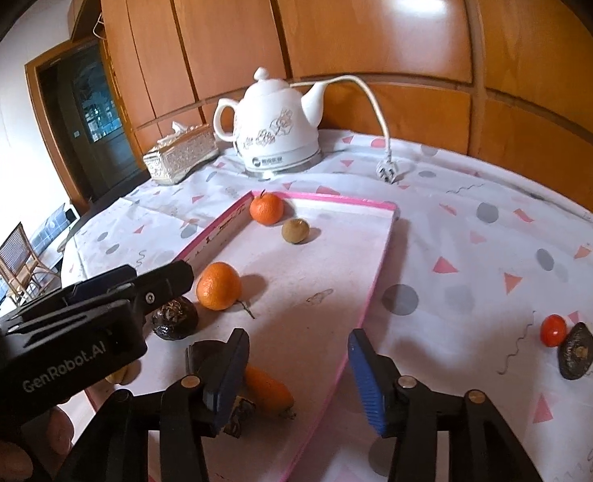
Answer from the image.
Comparing how far the point at [144, 101] and the point at [284, 220] are from the camera, the nearer is the point at [284, 220].
The point at [229, 414] sits 3 in from the camera.
The actual distance between the point at [202, 154] and the point at [284, 220] is close to 16 in.
From the camera's viewpoint, the farther of the point at [202, 154] and the point at [277, 158] is the point at [202, 154].
